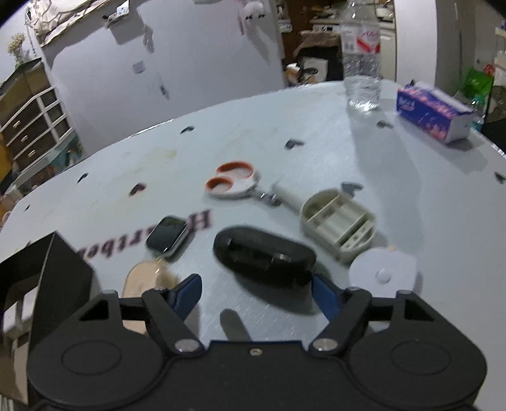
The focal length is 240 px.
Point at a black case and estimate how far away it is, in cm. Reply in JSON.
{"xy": [264, 258], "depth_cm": 13.9}
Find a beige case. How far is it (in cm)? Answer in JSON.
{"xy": [149, 277], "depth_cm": 15.7}
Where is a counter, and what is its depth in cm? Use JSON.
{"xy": [285, 152], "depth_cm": 30.1}
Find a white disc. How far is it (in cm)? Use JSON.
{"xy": [381, 273], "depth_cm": 15.0}
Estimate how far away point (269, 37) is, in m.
0.868
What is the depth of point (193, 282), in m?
0.119
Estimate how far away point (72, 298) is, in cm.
17.1
